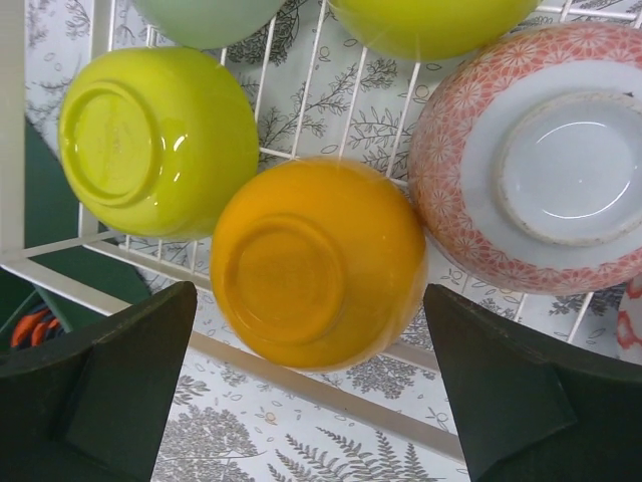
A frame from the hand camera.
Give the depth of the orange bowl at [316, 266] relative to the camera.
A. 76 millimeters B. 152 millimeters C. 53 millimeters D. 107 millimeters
B. 152 millimeters
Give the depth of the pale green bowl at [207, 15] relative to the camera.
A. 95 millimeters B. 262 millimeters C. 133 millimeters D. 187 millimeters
D. 187 millimeters
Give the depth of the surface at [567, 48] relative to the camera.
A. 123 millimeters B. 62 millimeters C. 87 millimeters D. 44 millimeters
A. 123 millimeters
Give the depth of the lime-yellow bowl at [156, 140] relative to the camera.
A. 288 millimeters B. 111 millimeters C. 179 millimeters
C. 179 millimeters
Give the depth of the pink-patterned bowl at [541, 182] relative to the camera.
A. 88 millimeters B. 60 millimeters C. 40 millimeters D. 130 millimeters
D. 130 millimeters
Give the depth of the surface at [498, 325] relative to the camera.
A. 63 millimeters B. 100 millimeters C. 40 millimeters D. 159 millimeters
B. 100 millimeters
